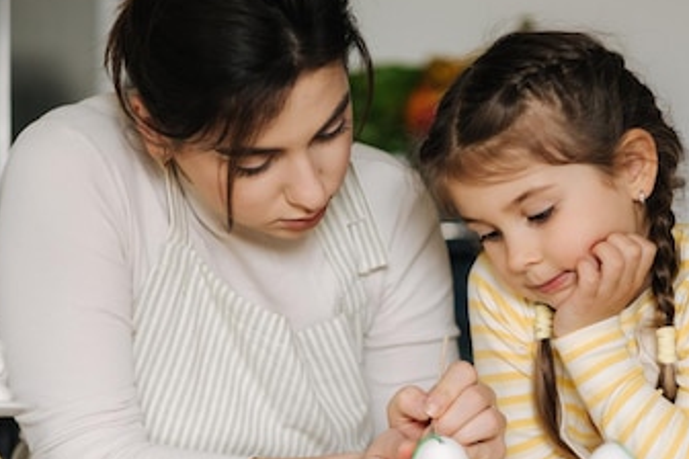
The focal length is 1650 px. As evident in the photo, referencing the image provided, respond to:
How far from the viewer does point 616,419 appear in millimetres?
1385

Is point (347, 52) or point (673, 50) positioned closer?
point (347, 52)

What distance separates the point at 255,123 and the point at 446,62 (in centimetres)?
182

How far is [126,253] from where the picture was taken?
1.57 metres

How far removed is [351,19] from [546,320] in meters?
0.34

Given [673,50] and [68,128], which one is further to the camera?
[673,50]

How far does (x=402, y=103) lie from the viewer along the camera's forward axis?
10.3 ft

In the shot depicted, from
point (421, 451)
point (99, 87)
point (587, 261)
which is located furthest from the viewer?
point (99, 87)

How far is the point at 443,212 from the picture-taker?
1.69 meters

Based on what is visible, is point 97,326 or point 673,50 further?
point 673,50

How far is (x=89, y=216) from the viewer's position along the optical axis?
60.3 inches

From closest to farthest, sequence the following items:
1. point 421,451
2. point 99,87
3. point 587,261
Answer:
point 421,451 < point 587,261 < point 99,87

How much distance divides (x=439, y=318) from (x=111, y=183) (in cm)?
36

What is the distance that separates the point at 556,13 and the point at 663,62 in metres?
0.24

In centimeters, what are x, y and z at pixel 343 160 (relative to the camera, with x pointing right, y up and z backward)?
(0, 6, -149)

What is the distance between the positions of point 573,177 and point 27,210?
504 millimetres

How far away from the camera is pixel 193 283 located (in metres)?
1.61

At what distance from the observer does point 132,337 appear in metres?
1.56

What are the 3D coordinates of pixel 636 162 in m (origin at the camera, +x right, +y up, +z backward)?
(0.28, 0.06, -1.59)

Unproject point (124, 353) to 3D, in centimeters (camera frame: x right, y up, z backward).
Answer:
(-20, -11, -151)

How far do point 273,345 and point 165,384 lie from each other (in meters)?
0.12

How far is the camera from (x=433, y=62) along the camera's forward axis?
3217 mm

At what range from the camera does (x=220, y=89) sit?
1.44 meters
